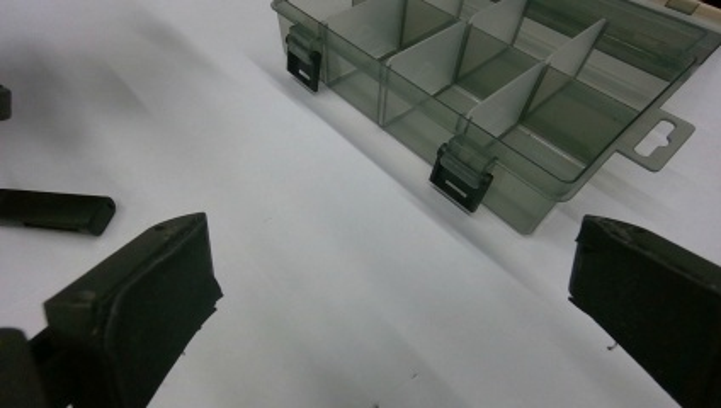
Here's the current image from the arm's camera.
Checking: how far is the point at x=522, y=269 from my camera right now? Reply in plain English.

I'd say 160mm.

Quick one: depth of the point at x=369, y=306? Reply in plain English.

I'd say 148mm.

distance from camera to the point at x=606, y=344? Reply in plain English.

The depth is 142mm.

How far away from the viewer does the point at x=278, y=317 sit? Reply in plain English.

The depth is 145mm.

